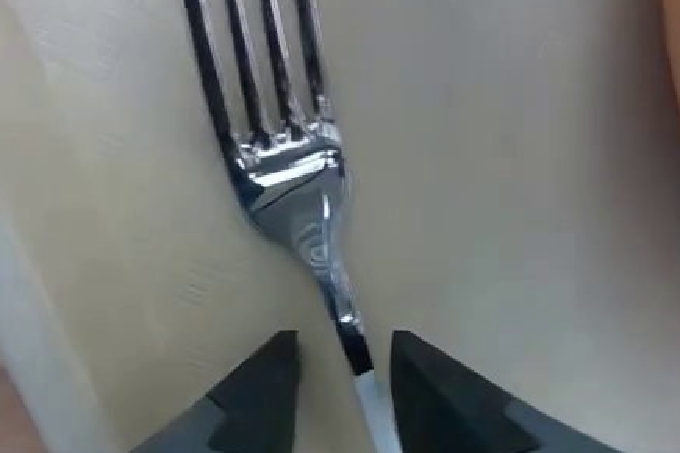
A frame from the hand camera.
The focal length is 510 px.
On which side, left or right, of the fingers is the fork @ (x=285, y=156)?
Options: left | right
left
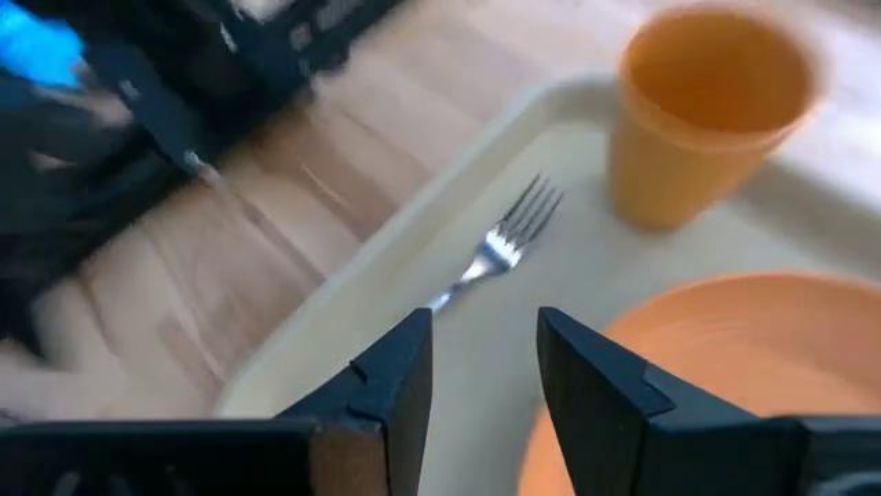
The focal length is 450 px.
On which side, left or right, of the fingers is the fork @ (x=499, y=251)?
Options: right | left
right
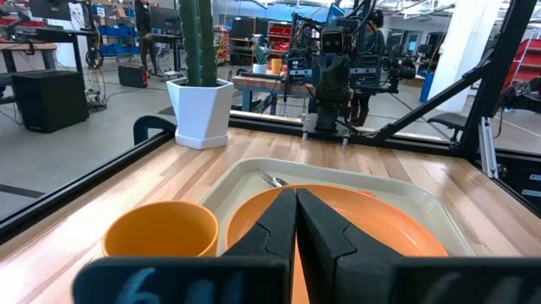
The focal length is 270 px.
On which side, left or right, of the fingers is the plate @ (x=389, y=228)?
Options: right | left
right
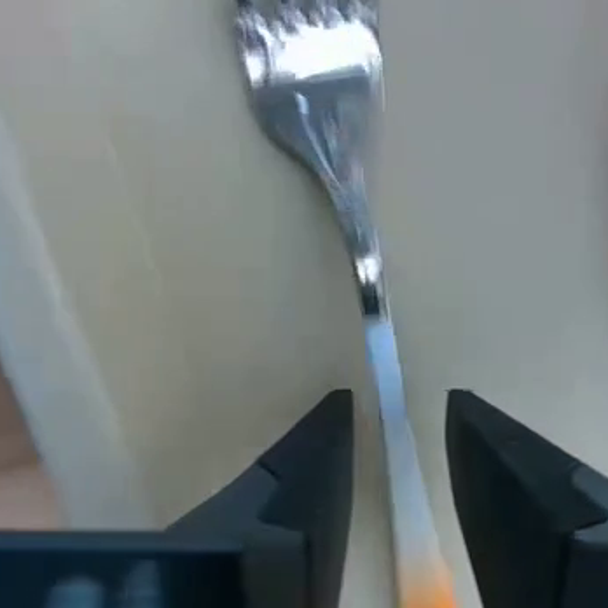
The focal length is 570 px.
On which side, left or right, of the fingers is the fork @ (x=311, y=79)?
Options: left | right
left
